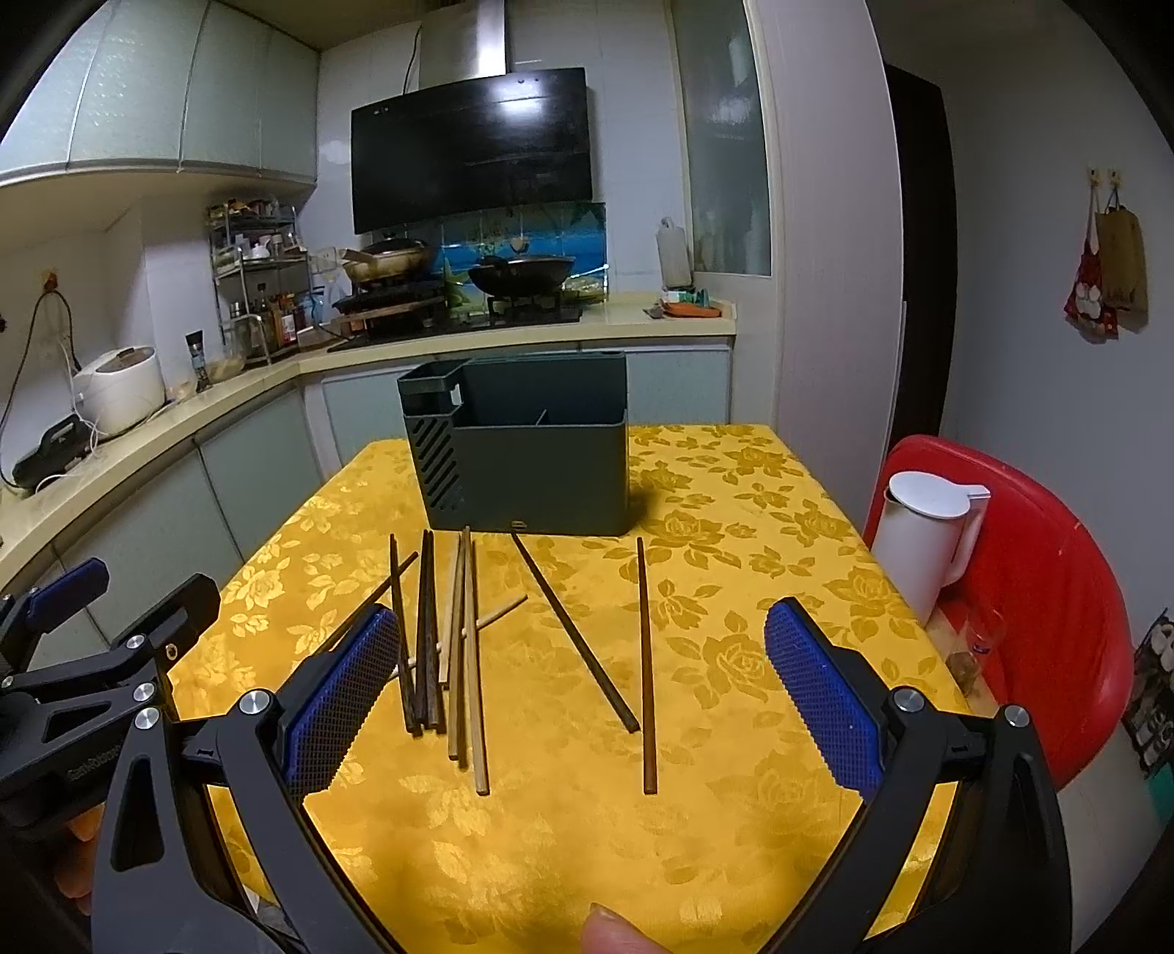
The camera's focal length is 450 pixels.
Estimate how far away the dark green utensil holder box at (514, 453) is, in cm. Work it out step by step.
True size ~ 16.8 cm
Endpoints: (512, 357), (516, 530)
Apparent size = sqrt((516 - 512)**2 + (530 - 357)**2) = 173 px
Depth = focal length * true size / apparent size = 450 * 16.8 / 173 = 43.7 cm
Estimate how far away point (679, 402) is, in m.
1.132
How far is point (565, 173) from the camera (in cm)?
121.8
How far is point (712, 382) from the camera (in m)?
1.105
